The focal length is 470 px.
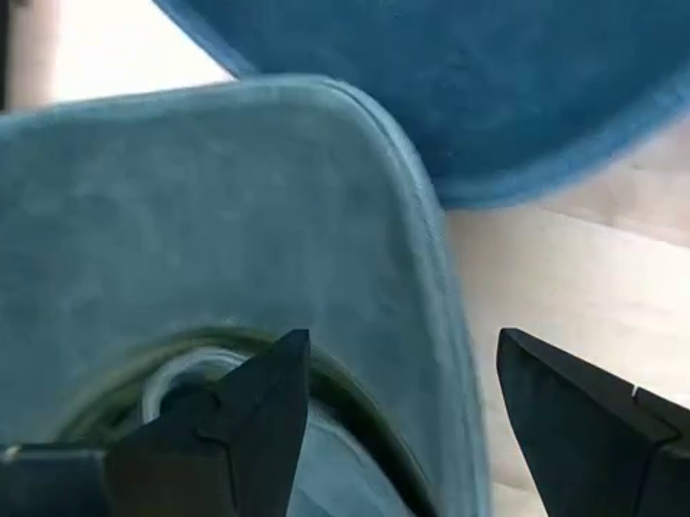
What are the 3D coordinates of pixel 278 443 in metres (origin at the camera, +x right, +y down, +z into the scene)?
(-0.011, 0.032, 0.080)

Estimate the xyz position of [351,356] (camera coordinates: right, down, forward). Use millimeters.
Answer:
(2, 29, 135)

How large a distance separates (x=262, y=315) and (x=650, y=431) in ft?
0.36

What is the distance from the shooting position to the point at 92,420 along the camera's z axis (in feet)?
0.51

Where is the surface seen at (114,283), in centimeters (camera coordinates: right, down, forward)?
(-7.5, 0.8, 15.3)

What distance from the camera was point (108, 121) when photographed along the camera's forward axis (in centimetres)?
13.8

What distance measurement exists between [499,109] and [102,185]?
120mm

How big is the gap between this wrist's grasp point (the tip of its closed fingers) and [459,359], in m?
0.01

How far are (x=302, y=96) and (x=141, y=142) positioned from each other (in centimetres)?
5.3

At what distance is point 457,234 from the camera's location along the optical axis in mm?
144

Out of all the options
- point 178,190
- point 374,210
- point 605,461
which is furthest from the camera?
point 178,190

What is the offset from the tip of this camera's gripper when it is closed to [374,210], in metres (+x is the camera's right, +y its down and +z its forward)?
(-0.006, -0.033, 0.011)

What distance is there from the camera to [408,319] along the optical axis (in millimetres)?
121

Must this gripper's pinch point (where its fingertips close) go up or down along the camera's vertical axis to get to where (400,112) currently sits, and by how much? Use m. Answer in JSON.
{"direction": "up", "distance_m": 0.063}

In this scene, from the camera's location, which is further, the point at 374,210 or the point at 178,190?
the point at 178,190

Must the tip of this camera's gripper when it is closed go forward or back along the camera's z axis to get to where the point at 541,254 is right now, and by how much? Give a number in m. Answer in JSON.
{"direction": "forward", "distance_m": 0.031}

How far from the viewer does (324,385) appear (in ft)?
0.45

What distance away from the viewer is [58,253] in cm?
15.0

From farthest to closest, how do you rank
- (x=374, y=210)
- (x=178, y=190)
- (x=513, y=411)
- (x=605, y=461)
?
(x=178, y=190)
(x=374, y=210)
(x=513, y=411)
(x=605, y=461)

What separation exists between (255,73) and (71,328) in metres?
0.10

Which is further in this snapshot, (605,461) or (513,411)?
(513,411)

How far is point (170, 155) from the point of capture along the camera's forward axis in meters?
0.14

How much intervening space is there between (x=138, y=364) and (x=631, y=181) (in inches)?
6.43

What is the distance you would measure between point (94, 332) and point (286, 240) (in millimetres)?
75

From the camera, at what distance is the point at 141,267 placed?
15.1cm

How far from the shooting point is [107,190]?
145 mm

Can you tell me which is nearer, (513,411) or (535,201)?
(513,411)
